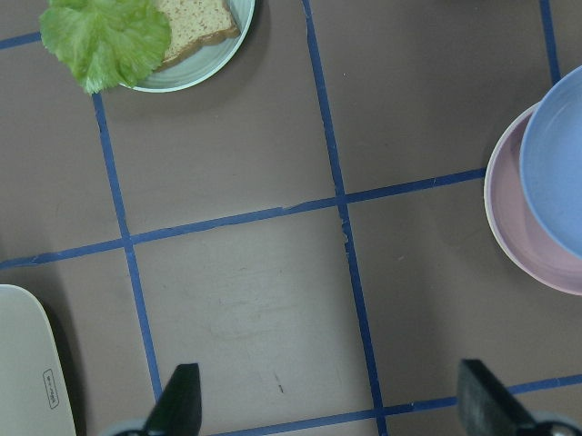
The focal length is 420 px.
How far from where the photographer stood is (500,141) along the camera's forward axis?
1.365ft

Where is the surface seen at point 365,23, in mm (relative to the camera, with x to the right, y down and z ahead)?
(76, -208, 445)

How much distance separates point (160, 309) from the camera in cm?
47.2

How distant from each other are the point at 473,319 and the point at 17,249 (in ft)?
1.683

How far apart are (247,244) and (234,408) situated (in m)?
0.186

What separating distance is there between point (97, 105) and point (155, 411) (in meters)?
0.430

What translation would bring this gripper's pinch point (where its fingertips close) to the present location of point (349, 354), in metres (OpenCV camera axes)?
(0.049, 0.091, 0.304)

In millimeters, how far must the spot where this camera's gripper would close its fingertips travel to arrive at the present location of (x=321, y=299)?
304

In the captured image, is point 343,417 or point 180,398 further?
point 343,417

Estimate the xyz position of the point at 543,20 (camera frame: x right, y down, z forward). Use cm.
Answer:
(25.9, -20.7, 43.5)

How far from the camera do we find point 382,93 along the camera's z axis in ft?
1.469

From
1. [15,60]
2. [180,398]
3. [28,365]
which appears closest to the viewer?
[180,398]

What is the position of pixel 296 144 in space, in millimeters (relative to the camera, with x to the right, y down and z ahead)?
(3, -81, 455)

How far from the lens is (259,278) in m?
0.464

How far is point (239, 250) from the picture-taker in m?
0.464

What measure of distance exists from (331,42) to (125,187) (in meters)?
0.274

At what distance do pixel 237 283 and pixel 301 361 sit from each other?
112mm

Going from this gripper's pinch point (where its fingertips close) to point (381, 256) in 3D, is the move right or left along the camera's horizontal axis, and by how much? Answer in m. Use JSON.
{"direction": "right", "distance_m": 0.083}

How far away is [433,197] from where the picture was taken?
1.480 feet

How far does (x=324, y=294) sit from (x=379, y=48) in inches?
10.63

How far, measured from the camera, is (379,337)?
1.516 feet

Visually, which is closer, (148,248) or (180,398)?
(180,398)

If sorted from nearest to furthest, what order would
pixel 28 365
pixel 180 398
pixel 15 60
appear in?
pixel 180 398 → pixel 28 365 → pixel 15 60

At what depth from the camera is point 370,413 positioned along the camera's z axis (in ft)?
1.531

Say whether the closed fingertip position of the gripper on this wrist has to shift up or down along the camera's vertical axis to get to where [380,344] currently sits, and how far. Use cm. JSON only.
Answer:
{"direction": "down", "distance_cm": 8.0}

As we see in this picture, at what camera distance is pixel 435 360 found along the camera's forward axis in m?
0.461
